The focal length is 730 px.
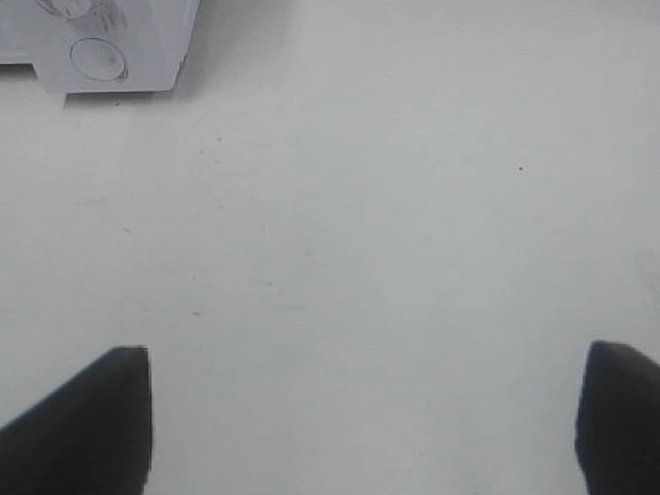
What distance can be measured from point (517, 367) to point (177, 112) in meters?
0.30

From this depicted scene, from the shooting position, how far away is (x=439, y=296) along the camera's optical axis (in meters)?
0.42

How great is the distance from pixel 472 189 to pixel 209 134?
189 mm

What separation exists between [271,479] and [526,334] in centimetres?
15.6

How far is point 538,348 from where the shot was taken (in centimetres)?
39.7

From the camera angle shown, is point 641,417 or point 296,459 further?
point 296,459

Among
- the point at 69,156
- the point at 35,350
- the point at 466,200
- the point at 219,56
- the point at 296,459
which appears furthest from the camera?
the point at 219,56

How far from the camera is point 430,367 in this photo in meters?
0.39

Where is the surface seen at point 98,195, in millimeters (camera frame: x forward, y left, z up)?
(485, 151, 34)

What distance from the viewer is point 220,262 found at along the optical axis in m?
0.45

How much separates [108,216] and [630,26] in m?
0.42

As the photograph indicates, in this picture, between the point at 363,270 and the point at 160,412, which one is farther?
the point at 363,270

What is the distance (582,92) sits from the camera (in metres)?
0.52

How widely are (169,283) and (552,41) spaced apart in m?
0.35

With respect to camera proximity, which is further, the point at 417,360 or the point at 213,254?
the point at 213,254

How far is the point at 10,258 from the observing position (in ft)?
1.50

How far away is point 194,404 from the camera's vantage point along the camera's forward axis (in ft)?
1.28

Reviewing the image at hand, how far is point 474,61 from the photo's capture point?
0.55 meters

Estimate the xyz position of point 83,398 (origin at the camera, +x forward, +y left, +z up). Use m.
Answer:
(0.098, 0.032, -0.019)

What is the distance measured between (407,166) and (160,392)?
0.21 metres

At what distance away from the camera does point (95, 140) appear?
1.696 feet

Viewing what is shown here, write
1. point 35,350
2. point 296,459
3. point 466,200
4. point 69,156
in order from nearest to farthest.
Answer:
point 296,459, point 35,350, point 466,200, point 69,156

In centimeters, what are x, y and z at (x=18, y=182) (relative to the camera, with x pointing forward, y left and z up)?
(49.7, 20.7, 4.4)
